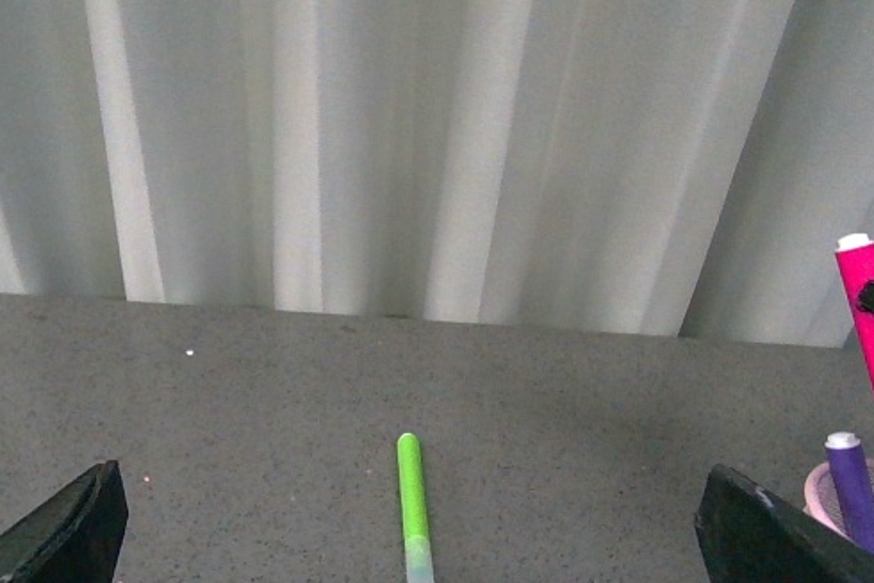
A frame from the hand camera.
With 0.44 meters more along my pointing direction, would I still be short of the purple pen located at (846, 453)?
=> No
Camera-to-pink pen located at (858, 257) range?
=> 0.317 meters
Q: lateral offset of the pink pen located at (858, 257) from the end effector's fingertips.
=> Right 0.225 meters
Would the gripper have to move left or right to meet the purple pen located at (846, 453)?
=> Right
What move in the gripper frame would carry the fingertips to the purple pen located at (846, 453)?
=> Right 0.249 meters / down 0.158 meters / forward 0.205 meters
